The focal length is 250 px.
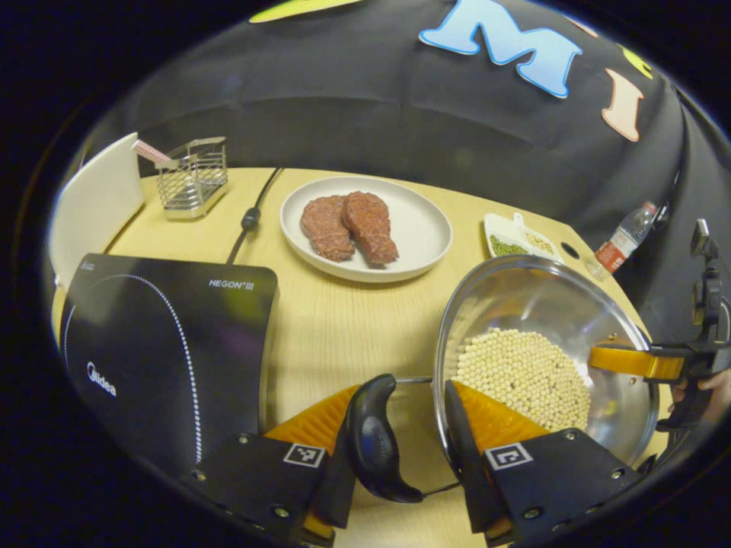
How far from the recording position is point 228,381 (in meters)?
0.11

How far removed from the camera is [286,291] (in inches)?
8.63

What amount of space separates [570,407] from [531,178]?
1.816 feet

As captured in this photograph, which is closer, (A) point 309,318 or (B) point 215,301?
(B) point 215,301

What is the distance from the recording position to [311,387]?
0.523ft

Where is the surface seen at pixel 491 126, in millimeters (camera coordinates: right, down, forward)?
(231, -339, 351)

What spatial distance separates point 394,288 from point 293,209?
163 mm

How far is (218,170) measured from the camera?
27.9 centimetres

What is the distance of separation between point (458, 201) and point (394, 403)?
433 mm

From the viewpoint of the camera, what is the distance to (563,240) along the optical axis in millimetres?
450

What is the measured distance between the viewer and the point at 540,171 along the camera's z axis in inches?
16.58

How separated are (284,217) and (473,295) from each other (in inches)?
8.45

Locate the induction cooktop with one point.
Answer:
[165, 342]

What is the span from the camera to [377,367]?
0.18 meters

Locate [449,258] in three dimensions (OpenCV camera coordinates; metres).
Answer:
(0.108, -0.023, 0.299)

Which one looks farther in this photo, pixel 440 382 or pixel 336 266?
pixel 336 266

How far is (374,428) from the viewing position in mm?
92

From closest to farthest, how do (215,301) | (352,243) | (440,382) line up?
(440,382)
(215,301)
(352,243)
